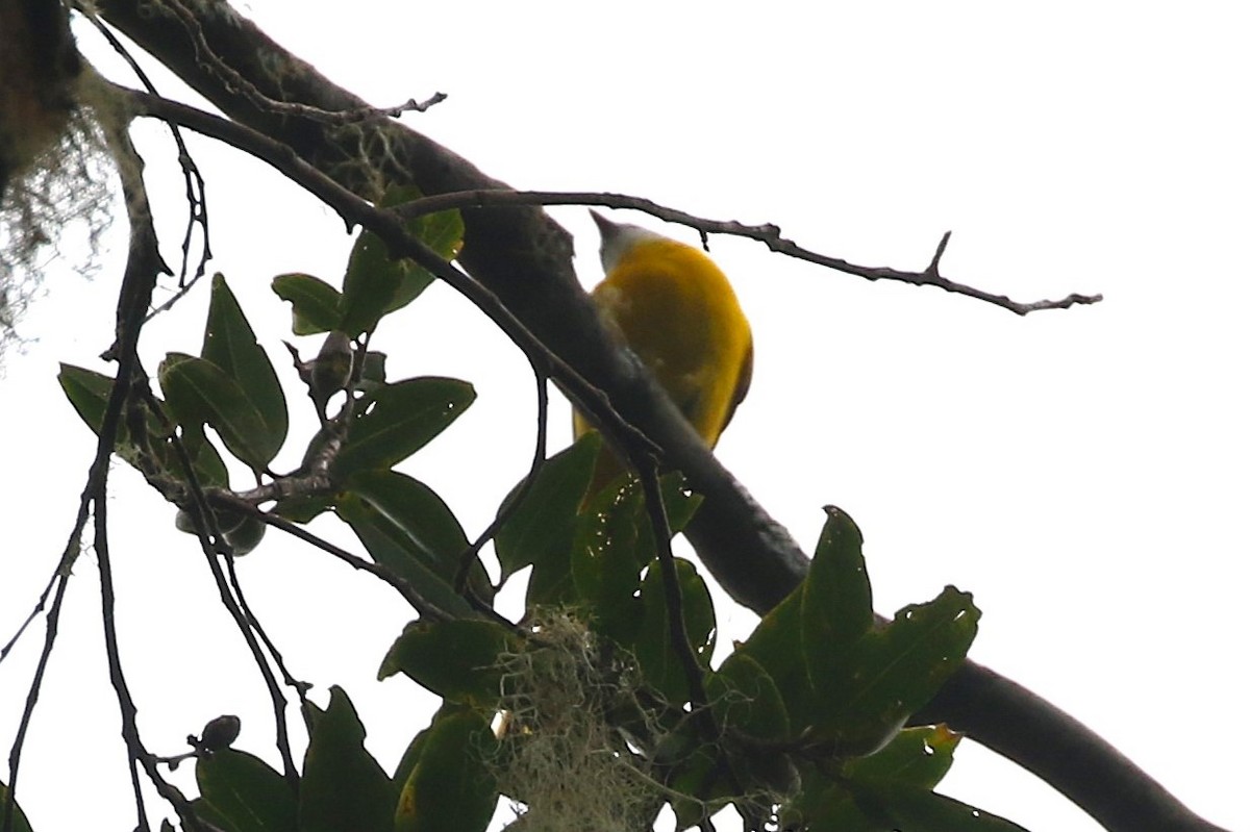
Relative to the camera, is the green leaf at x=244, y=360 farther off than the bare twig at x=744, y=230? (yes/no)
yes
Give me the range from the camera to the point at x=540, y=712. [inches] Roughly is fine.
around 33 inches
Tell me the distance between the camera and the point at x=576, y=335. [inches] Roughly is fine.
around 42 inches
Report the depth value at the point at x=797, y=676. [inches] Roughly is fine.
around 34 inches
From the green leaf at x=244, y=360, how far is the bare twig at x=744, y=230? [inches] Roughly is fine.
around 10 inches
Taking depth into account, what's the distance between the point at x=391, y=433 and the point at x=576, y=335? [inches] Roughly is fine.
around 5 inches
